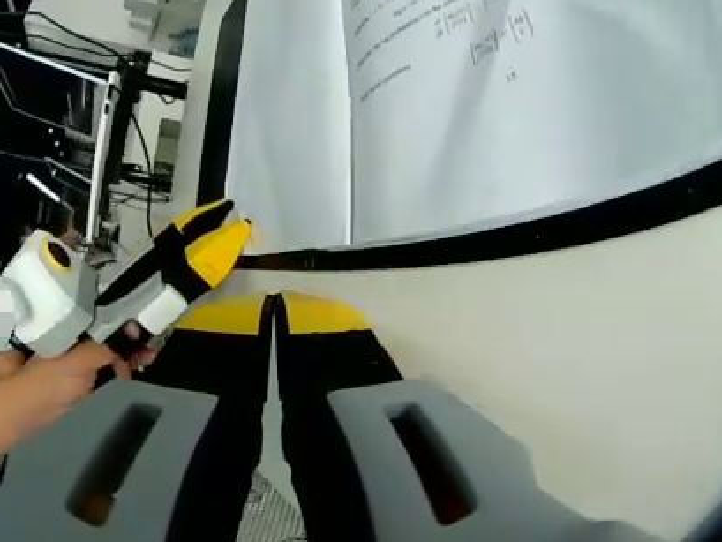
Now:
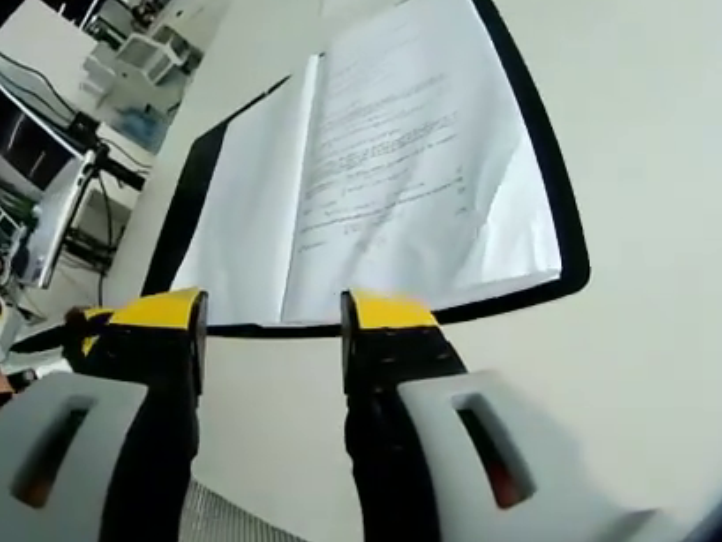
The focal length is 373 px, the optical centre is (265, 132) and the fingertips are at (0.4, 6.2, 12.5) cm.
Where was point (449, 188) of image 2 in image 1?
out of view
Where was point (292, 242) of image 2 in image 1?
[348, 87]
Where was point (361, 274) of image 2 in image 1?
[495, 107]
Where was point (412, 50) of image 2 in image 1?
out of view
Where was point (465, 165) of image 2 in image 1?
out of view
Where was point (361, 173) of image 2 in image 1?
out of view
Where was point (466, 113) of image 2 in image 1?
out of view
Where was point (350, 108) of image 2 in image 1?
out of view
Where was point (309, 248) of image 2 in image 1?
[381, 84]
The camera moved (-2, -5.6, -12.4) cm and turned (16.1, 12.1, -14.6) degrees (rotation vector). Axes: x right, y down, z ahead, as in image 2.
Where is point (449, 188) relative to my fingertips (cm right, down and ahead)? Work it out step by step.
Same point in image 1: out of view, so can't triangulate
Estimated depth: about 19.9 cm
Right of the camera: about 10.8 cm
Down from the camera: about 3.3 cm
Offset = (right, down, depth) - fingertips = (10.8, 3.3, 19.9) - (0.4, 6.2, 12.5) = (10.4, -2.9, 7.4) cm
Between the fingers? no
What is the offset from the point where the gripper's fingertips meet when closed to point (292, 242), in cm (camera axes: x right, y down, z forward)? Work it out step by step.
Same point in image 1: (348, 87)
Lens distortion: too large to triangulate
Estimated depth: about 28.2 cm
Right of the camera: about 2.0 cm
Down from the camera: about 8.6 cm
Offset = (right, down, depth) - fingertips = (2.0, 8.6, 28.2) - (0.4, 6.2, 12.5) = (1.6, 2.4, 15.7) cm
Between the fingers? no
